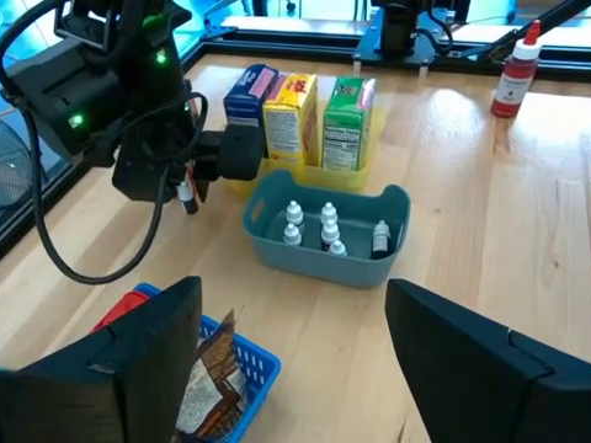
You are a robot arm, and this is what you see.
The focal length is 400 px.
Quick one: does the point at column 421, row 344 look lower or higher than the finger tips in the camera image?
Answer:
lower
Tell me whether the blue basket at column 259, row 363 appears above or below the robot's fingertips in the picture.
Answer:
below
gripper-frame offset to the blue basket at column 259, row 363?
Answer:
0.8cm left; 15.0cm down; 15.6cm forward
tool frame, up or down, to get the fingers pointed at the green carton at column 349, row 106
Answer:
up
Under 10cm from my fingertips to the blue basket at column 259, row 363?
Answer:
no
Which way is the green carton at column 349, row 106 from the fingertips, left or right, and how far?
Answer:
8.0cm right
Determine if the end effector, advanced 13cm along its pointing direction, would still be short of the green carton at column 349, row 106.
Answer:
yes
